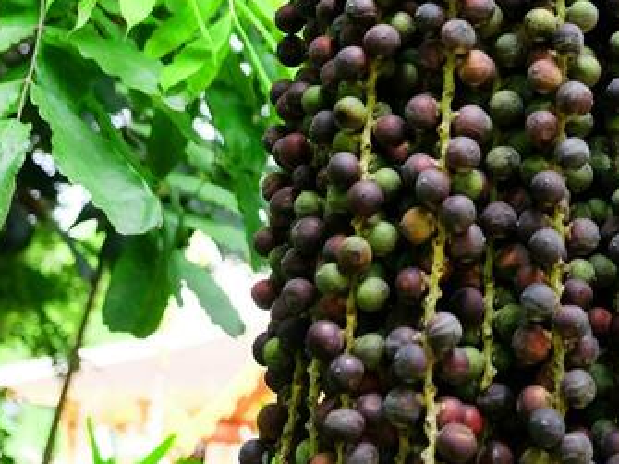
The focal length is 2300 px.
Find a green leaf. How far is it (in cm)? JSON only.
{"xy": [91, 148], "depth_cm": 129.5}
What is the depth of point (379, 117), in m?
0.959
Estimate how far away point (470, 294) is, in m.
0.939
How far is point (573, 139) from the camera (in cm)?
96.0
